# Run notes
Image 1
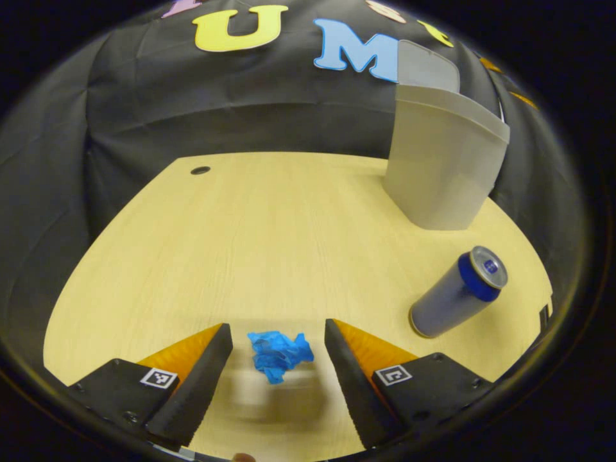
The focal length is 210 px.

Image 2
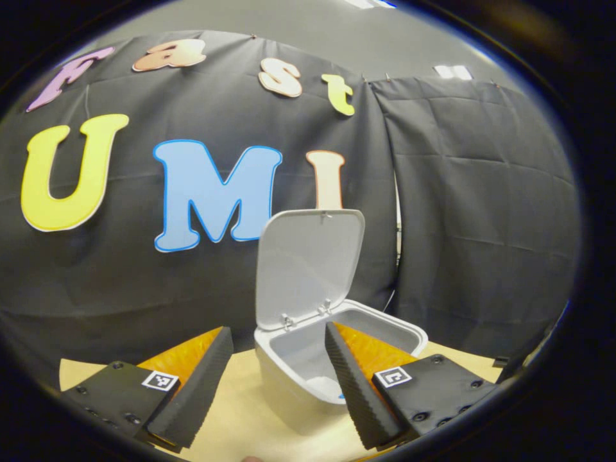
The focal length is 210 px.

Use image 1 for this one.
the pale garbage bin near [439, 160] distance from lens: 27.0 centimeters
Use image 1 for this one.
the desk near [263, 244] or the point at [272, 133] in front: The desk near [263, 244]
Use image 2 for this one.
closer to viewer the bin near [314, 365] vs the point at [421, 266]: The bin near [314, 365]
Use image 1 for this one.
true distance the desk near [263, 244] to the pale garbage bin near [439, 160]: 32.3 centimeters
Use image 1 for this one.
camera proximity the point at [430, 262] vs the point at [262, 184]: The point at [430, 262]
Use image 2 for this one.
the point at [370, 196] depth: 92.3 centimeters
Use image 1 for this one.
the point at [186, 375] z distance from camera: 6.2 centimeters
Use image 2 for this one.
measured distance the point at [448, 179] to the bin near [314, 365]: 94.8 centimeters
